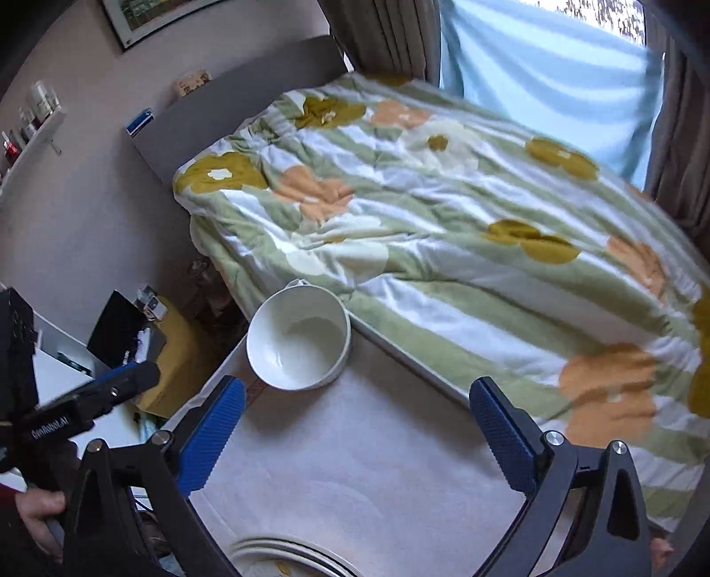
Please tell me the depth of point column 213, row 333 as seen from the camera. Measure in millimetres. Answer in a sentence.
Point column 213, row 333 is at a depth of 1140 millimetres.
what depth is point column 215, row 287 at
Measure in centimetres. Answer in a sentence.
The depth of point column 215, row 287 is 112.7 centimetres.
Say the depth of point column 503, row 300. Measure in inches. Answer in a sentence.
The range from the camera to point column 503, row 300 is 18.1 inches.
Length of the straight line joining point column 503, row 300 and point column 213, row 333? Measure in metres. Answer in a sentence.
The direct distance between point column 503, row 300 and point column 213, row 333 works out to 1.163 metres.
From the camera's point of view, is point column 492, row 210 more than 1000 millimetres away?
No
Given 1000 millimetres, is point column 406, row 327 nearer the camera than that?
Yes
